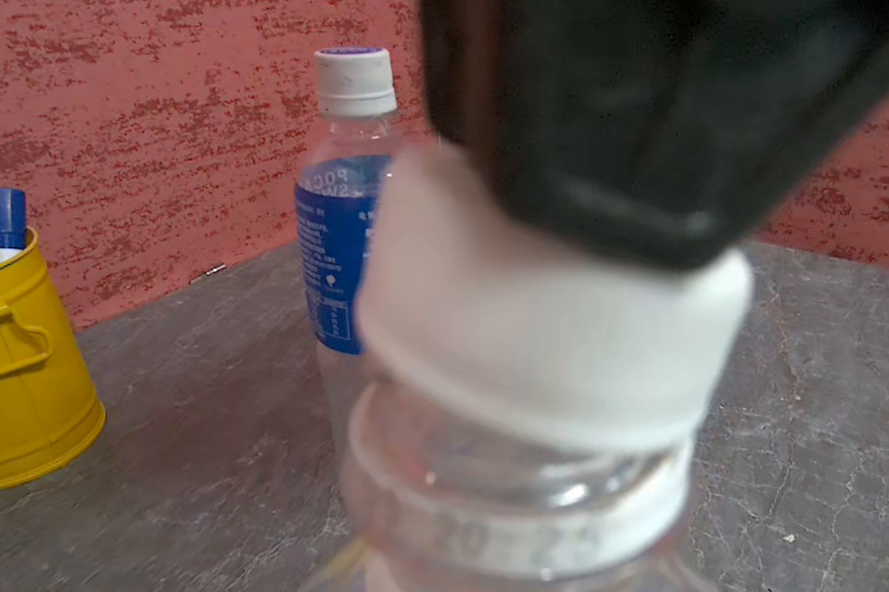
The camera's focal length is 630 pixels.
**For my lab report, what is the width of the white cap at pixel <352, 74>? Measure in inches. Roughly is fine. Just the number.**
1

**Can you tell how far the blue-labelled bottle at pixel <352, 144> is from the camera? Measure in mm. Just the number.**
258

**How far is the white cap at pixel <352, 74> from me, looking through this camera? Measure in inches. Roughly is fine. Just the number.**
10

